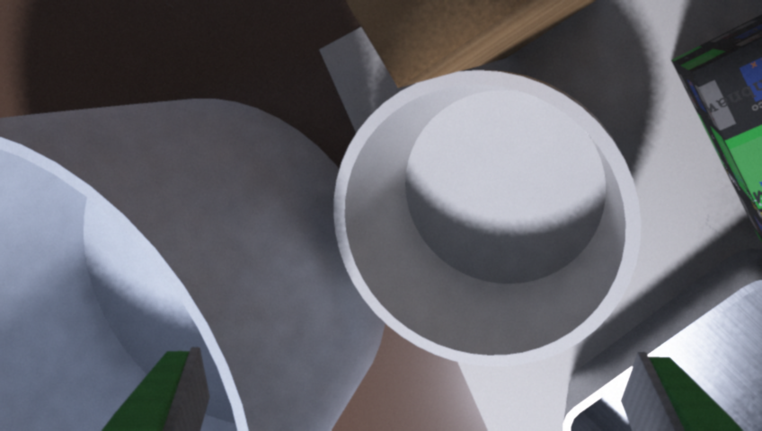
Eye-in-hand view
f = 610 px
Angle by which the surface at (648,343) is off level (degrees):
90
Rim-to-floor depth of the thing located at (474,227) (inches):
2.3
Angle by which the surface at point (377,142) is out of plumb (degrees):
5
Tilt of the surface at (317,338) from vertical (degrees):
2
